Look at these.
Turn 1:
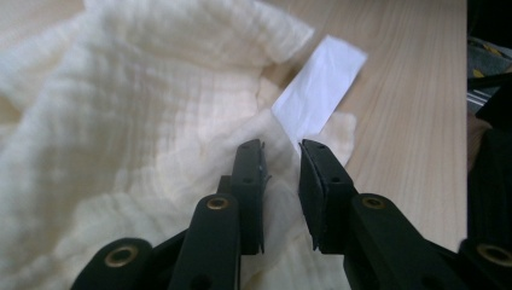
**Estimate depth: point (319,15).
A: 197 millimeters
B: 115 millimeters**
A

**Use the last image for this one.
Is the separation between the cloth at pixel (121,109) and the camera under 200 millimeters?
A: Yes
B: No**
A

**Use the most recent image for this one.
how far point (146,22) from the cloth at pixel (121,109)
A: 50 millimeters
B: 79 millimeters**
A

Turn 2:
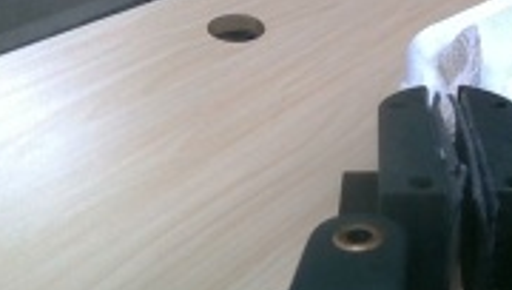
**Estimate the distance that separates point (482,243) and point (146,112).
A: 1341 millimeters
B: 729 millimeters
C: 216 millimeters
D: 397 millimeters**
D

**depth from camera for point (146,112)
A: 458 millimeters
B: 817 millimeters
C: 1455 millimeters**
A

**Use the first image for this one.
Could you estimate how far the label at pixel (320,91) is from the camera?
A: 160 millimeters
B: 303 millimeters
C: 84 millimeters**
A

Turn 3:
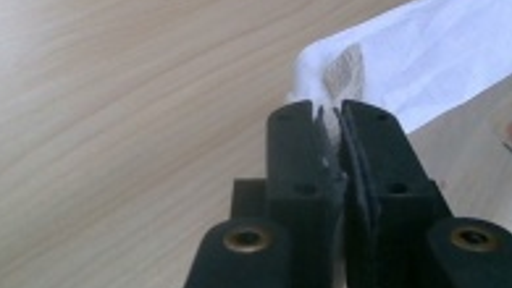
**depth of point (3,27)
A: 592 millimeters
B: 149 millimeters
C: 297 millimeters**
C

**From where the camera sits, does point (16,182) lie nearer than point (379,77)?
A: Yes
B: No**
B

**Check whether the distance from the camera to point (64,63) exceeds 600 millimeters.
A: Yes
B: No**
B

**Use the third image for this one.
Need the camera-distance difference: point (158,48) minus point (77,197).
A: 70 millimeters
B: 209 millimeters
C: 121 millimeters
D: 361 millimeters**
A

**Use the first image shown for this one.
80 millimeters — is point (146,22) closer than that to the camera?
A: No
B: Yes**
A

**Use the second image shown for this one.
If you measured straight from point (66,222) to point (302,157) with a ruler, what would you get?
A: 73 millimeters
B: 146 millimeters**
B

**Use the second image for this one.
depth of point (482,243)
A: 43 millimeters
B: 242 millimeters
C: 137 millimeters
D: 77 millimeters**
D

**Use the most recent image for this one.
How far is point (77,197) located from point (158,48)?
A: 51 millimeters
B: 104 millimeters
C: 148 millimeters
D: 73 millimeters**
B

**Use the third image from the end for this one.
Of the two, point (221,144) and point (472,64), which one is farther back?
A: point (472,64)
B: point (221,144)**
A

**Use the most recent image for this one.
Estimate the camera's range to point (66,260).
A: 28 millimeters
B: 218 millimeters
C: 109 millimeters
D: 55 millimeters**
B

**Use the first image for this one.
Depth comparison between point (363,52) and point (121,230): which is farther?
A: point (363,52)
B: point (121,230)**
A

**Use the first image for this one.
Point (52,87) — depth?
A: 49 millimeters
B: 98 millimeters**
B

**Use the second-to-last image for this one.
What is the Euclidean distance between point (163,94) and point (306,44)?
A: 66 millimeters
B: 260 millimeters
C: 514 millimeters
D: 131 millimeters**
D

